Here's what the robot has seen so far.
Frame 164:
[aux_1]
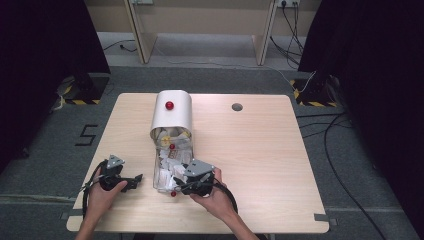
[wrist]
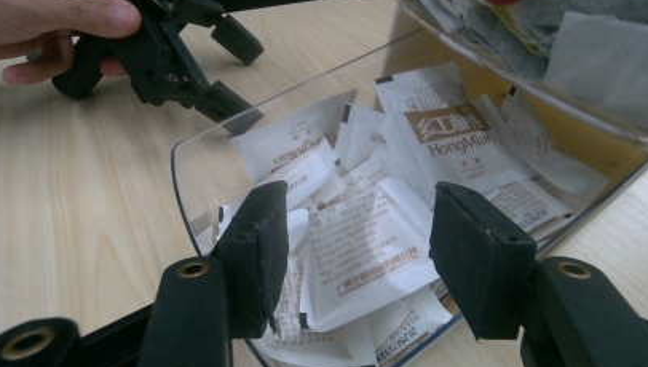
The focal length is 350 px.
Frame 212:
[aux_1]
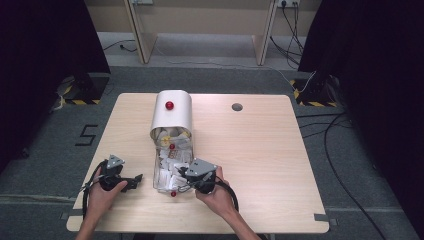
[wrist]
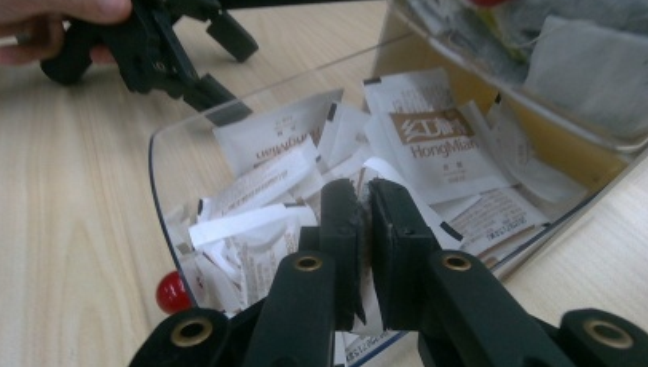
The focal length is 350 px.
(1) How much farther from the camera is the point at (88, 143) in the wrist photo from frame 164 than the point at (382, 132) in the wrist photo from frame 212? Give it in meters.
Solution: 0.074 meters
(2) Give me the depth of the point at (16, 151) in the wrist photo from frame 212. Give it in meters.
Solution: 0.210 meters
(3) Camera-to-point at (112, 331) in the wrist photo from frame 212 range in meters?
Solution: 0.152 meters
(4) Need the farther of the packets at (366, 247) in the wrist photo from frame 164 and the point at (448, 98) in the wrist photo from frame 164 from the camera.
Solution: the point at (448, 98) in the wrist photo from frame 164
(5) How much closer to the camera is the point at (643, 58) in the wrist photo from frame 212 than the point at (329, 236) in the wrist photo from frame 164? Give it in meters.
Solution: 0.038 meters
